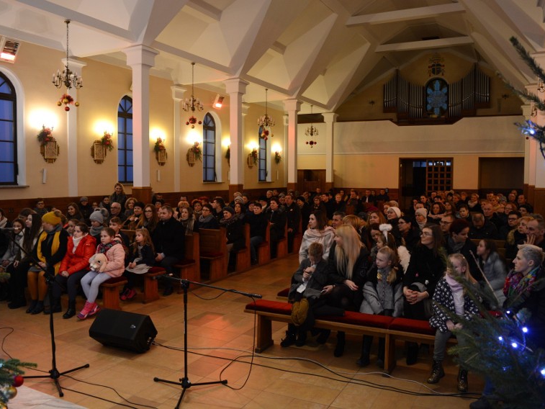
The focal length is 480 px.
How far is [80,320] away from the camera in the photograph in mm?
6132

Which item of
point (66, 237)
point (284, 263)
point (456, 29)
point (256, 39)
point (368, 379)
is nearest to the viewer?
point (368, 379)

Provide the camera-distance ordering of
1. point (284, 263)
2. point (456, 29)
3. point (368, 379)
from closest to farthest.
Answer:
point (368, 379) → point (284, 263) → point (456, 29)

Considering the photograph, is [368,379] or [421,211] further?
[421,211]

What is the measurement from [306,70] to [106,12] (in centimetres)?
775

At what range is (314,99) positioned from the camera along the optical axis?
2101 centimetres

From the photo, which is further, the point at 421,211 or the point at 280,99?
the point at 280,99

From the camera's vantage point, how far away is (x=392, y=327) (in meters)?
4.51

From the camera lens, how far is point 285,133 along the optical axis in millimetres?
22645

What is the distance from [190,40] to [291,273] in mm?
7656

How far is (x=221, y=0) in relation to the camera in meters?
12.2

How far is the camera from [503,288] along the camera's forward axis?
15.0ft

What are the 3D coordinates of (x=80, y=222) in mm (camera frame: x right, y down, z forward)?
(-2699, 258, 6767)

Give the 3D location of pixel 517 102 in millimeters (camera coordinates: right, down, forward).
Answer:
(10114, -4209, 20037)

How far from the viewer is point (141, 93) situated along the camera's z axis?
414 inches

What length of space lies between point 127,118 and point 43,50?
10.7 ft

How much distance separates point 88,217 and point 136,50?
4033 mm

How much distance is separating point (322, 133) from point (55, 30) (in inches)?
550

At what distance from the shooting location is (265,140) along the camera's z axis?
70.7 ft

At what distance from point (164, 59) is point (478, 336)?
46.5ft

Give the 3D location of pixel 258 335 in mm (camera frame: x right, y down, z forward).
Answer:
(-153, 1396, 5132)

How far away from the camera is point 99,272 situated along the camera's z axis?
631 centimetres

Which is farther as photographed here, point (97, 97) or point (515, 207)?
point (97, 97)
